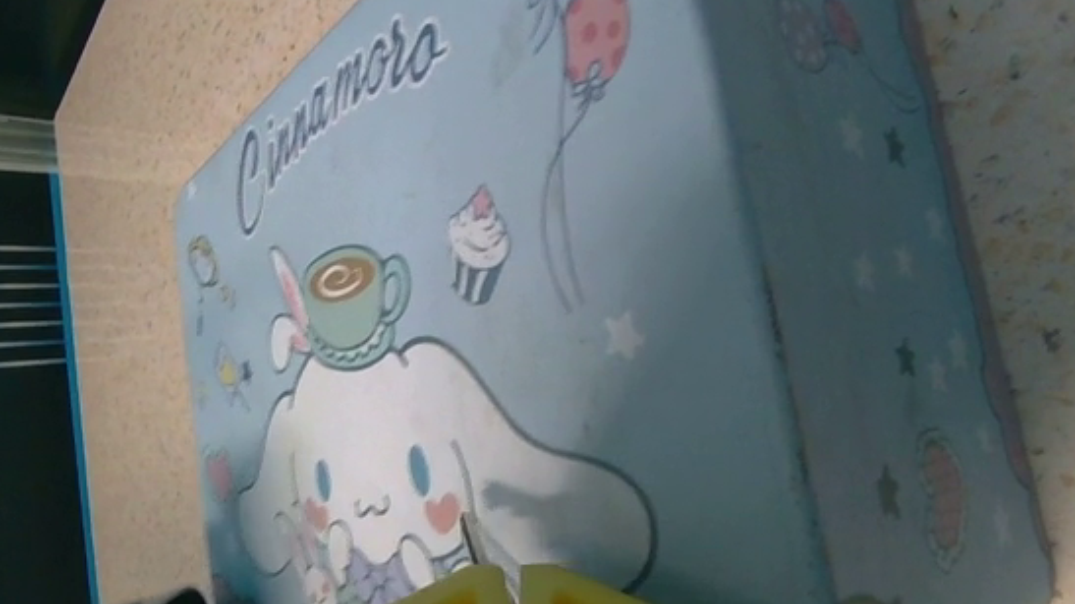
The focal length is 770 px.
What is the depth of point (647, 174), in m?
0.09
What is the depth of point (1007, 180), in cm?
12.6
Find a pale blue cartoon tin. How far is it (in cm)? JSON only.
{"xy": [584, 254], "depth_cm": 9.7}
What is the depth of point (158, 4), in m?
0.46
